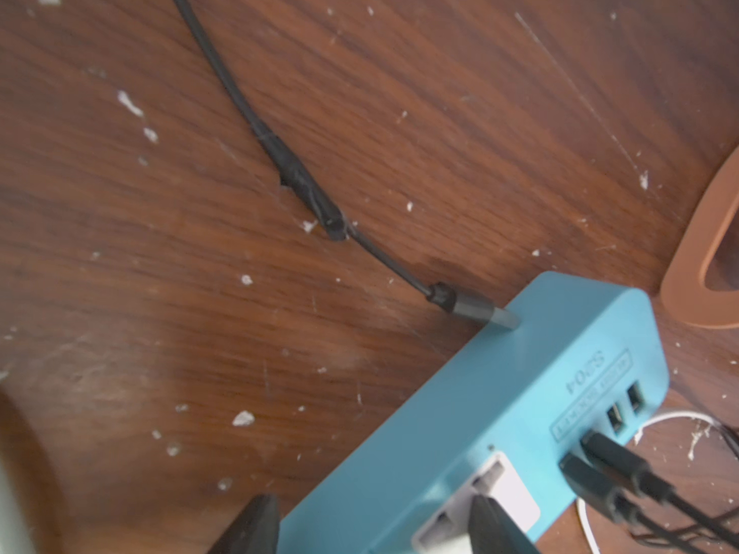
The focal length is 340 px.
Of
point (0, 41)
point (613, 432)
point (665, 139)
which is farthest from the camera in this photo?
point (665, 139)

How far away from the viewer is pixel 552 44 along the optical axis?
0.128 metres

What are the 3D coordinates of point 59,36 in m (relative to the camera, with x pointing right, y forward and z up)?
(-0.064, 0.073, 0.046)

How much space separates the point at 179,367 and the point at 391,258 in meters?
0.065

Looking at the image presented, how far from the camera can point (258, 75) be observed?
0.294ft

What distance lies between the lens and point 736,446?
213 mm

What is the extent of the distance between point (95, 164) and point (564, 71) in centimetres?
15.2

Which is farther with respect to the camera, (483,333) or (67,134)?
(483,333)

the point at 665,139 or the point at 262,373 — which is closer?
the point at 262,373

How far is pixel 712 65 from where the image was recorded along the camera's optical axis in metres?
0.162

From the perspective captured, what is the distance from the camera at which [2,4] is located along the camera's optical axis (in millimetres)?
69

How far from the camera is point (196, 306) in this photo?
88mm

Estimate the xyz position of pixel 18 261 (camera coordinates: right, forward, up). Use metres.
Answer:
(-0.075, 0.072, 0.003)

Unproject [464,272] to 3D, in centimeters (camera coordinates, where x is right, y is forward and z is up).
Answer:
(3.5, 12.4, 0.1)

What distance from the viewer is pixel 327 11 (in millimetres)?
95

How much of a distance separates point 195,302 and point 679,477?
0.891 ft

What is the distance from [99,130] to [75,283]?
0.106 ft

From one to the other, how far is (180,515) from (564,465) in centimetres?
11.2

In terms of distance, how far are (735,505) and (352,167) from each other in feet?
1.120

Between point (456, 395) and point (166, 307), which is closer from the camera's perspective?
point (166, 307)

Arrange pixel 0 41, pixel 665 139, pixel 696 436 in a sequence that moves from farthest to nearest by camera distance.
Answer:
pixel 696 436, pixel 665 139, pixel 0 41

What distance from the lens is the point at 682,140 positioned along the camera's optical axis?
0.161 m

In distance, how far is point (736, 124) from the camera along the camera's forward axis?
6.93 inches
